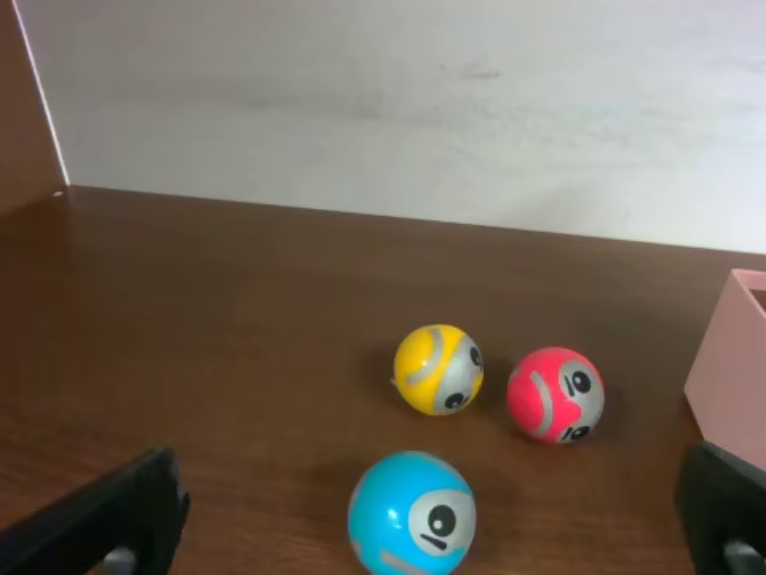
Question: Would a camera move just long enough to touch the yellow ball @ (439,360) be too short to touch the blue ball @ (410,503)?
Answer: no

Question: Which would a tape measure from the camera show a bigger reading for, the blue ball @ (410,503) or the yellow ball @ (439,360)?
Answer: the yellow ball

